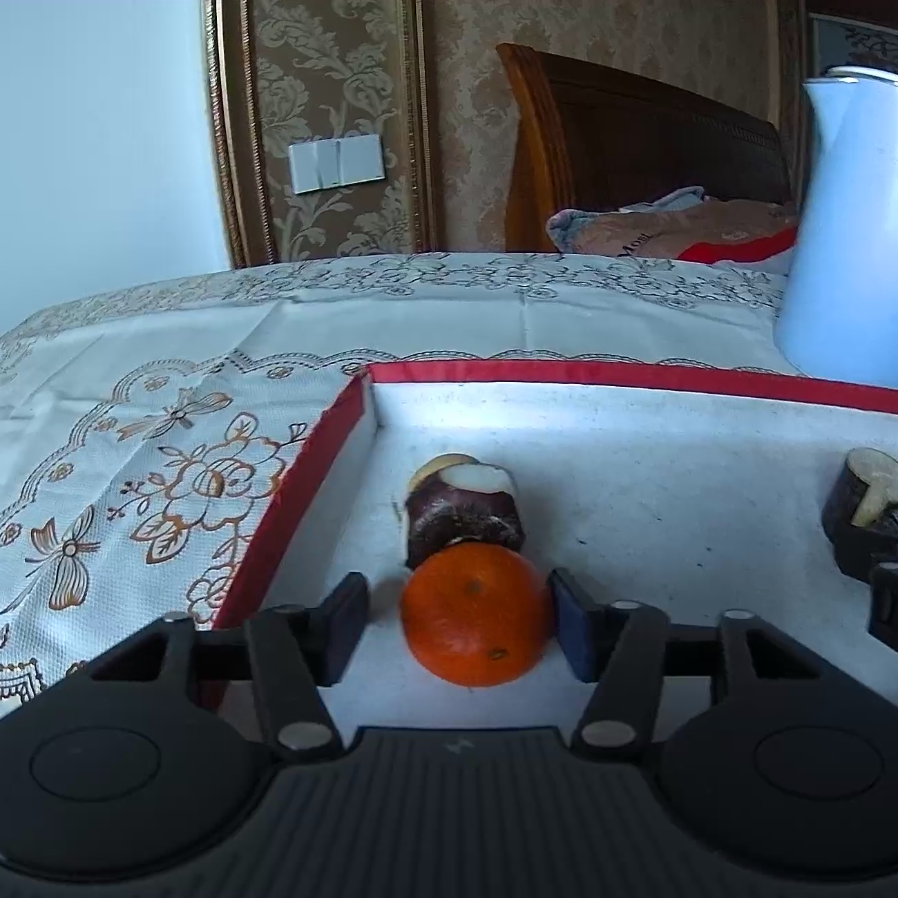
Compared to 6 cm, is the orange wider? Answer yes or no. No
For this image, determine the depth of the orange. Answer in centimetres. Judging by eye, the orange is 13.3 cm from the camera.
